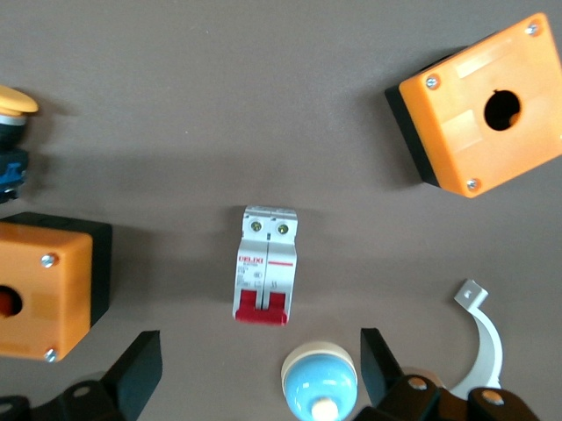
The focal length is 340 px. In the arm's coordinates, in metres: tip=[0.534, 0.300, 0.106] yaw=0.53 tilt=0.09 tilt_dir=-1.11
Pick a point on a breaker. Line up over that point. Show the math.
Breaker: pixel (266, 263)
Where the gripper would land: (265, 295)
Gap right in the image: about 0.001 m
Gap up in the image: about 0.020 m
Image right, in the arm's axes = (cos(yaw), sin(yaw)) = (cos(0.53), sin(0.53)) = (0.863, 0.506)
Image up, in the arm's axes = (-sin(yaw), cos(yaw)) = (-0.506, 0.863)
Move = gap right * image right + gap up * image up = 0.001 * (0.863, 0.506) + 0.020 * (-0.506, 0.863) = (-0.009, 0.018) m
New position = tip + move = (0.534, 0.300) + (-0.009, 0.018) = (0.525, 0.318) m
Length of the move = sqrt((-0.009)^2 + 0.018^2) = 0.02012 m
Lined up before the move (within 0.02 m)? 0.02012 >= 0.02, so no
